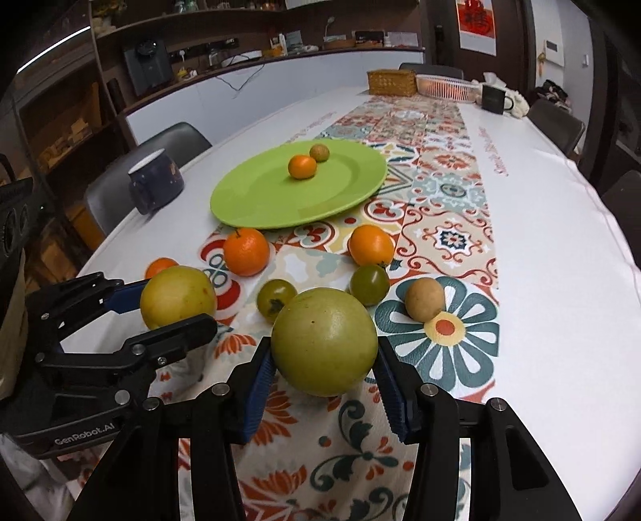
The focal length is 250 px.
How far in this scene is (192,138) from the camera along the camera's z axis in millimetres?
524

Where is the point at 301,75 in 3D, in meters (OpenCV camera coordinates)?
(-0.177, -1.525, 1.419)

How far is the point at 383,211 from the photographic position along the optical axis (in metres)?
0.243

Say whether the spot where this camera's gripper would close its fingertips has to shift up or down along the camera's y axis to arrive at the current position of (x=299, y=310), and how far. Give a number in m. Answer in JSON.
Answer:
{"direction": "up", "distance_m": 0.023}

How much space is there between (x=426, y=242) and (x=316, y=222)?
4.31 inches

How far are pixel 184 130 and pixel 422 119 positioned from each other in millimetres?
612

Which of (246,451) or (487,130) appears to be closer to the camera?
(246,451)

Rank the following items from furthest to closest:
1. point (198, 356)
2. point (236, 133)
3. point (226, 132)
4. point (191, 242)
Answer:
point (226, 132) > point (236, 133) > point (191, 242) > point (198, 356)

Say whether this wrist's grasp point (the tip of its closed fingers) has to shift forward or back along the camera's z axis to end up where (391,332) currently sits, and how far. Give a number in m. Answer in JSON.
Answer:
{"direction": "forward", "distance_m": 0.030}

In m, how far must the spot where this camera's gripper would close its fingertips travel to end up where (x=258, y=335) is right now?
0.066

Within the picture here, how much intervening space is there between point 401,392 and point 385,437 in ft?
0.214

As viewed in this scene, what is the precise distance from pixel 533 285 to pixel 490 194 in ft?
0.466

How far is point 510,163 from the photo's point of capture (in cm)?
29.9

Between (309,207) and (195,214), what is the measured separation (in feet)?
0.582

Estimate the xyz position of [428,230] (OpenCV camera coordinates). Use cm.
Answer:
(9.8, -4.3, 21.6)

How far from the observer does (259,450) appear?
0.389ft

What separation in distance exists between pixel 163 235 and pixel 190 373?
0.225m

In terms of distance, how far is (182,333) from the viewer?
11.0 cm

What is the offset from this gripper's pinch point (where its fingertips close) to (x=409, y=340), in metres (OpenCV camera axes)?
(0.055, 0.006, 0.023)

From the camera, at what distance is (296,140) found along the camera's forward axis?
0.433 metres

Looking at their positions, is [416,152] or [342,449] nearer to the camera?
[342,449]

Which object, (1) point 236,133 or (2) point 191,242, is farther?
(1) point 236,133

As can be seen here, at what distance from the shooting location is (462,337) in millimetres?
145

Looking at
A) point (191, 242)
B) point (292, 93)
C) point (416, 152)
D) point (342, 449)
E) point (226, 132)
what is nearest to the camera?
point (342, 449)

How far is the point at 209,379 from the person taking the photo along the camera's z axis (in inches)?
6.01

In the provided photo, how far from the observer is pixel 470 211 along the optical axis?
0.747 feet

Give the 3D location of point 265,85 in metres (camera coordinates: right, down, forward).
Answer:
(-0.366, -1.187, 1.177)
